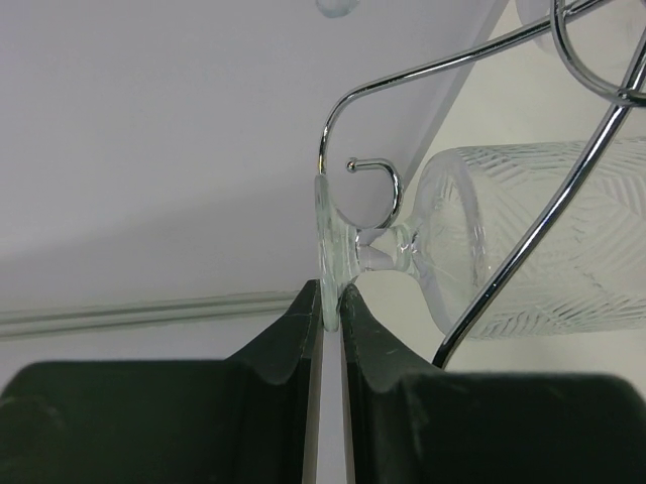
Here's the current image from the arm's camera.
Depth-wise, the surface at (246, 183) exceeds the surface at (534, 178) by 44.9 cm.
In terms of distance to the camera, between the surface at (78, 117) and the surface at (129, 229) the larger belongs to the surface at (129, 229).
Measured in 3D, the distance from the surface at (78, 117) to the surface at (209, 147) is 14.5 cm.
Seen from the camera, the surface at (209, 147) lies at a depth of 50.6 cm.
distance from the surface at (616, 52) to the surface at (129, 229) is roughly 60.1 cm
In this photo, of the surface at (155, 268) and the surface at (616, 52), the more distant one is the surface at (155, 268).
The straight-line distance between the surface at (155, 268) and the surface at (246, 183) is 21.0 cm.
